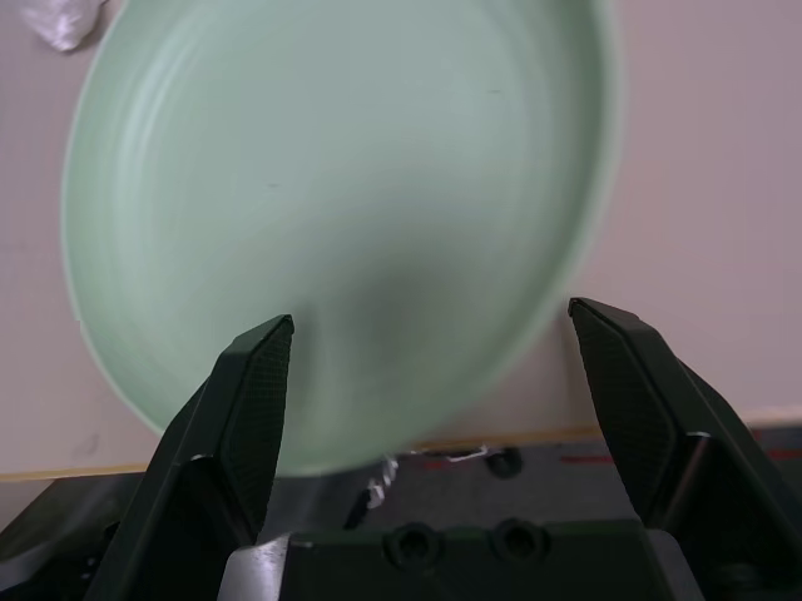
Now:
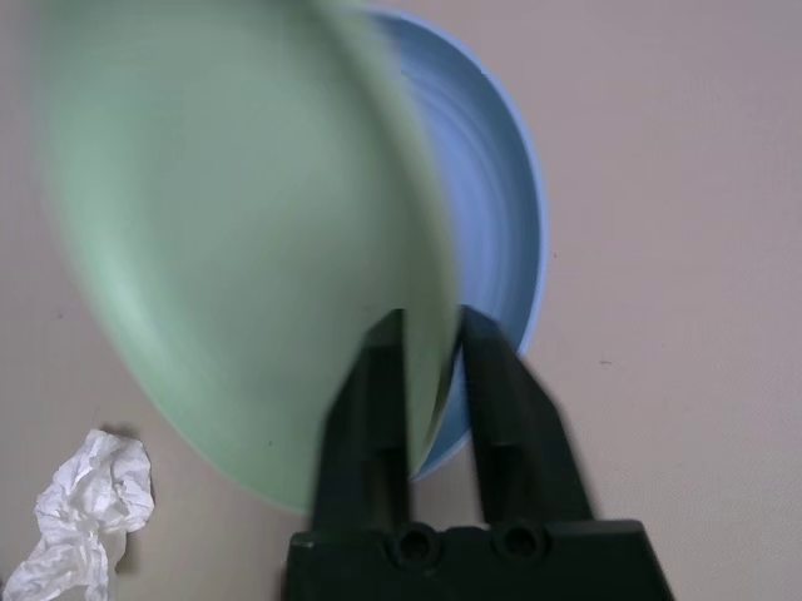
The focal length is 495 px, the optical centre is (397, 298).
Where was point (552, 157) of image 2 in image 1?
out of view
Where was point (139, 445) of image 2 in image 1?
out of view
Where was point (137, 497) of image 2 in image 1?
out of view
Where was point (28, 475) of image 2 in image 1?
out of view
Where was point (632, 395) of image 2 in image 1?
out of view
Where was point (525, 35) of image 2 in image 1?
out of view
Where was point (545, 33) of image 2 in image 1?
out of view
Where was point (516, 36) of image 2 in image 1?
out of view
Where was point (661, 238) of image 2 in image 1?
out of view
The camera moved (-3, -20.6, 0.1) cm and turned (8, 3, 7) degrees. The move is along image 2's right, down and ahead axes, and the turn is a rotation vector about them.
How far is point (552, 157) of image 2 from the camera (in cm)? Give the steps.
Match in image 1: out of view, so can't triangulate
Depth ≈ 19.6 cm
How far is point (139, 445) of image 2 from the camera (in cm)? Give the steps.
Match in image 1: out of view, so can't triangulate
Depth ≈ 24.5 cm
